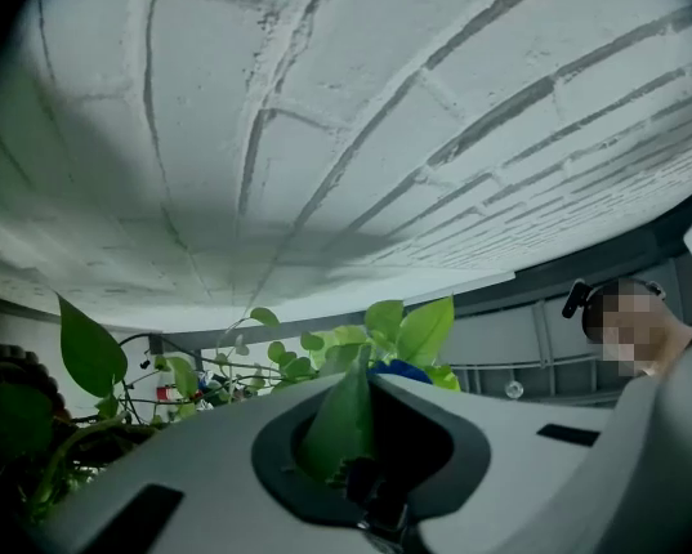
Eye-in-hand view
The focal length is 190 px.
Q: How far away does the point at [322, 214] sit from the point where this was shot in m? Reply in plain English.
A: The image puts the point at [322, 214] at a depth of 0.218 meters.
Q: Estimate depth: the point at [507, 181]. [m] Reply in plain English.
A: The camera is separated from the point at [507, 181] by 0.178 meters.
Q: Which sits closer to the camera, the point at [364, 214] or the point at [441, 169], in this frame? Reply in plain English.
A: Of the point at [364, 214] and the point at [441, 169], the camera is closer to the point at [441, 169].
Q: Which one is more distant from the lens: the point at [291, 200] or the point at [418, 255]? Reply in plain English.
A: Comparing the point at [418, 255] and the point at [291, 200], the more distant object is the point at [418, 255].
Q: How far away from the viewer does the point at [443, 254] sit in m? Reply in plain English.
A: The point at [443, 254] appears at a camera distance of 0.475 meters.
